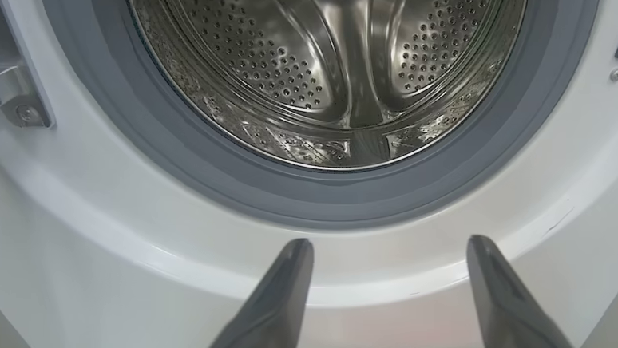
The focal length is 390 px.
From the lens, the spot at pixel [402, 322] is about 38.3 cm away.
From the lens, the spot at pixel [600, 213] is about 28.1 cm away.
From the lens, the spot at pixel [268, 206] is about 34.5 cm away.
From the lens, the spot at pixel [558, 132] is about 27.4 cm away.
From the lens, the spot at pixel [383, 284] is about 37.0 cm away.
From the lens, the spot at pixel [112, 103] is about 28.8 cm away.
